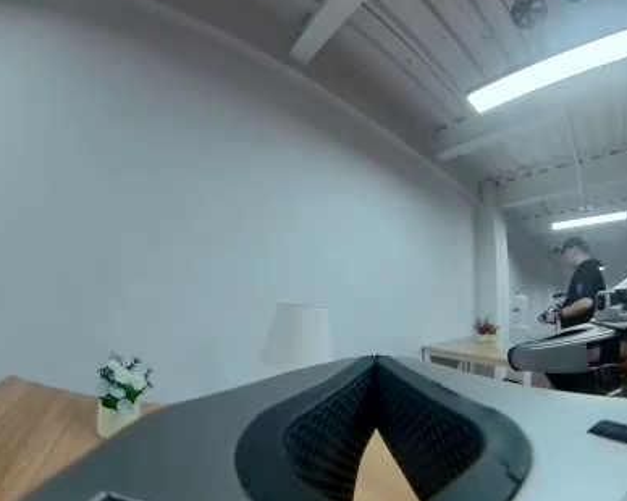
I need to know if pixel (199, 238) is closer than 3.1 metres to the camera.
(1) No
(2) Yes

(2)

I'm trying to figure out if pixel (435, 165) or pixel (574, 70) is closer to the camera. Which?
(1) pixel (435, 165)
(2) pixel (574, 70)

(2)

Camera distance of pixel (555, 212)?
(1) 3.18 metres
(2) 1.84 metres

(1)

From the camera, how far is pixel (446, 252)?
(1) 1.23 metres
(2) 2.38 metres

(2)

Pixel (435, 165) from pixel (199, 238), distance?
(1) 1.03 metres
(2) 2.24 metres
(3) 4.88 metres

(2)

